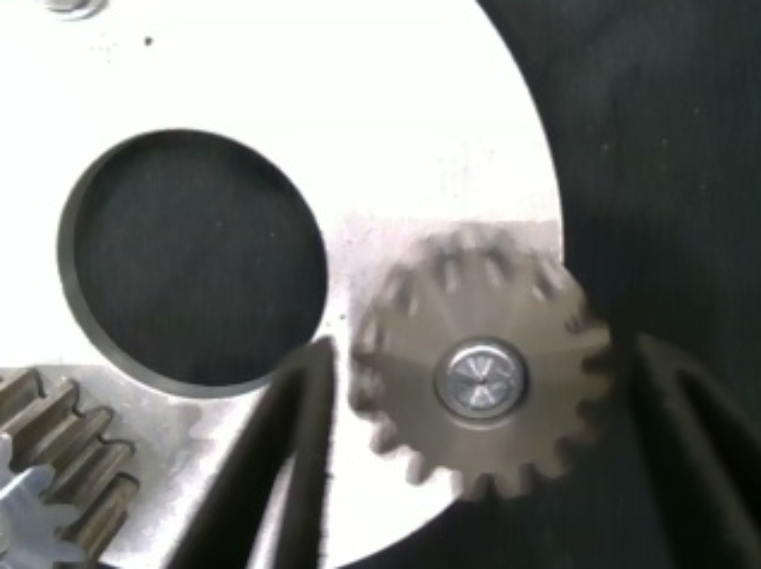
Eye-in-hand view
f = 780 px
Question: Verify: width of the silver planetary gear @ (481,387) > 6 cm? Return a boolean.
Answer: false

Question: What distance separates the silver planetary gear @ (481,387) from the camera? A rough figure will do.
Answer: ~0.12 m

